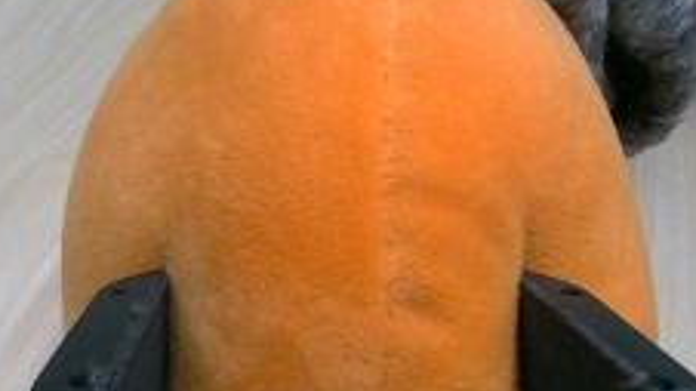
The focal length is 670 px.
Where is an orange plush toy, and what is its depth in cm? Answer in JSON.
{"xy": [352, 158], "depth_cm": 8.1}
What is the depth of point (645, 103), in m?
0.194
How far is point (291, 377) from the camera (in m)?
0.081
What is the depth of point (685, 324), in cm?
19.6
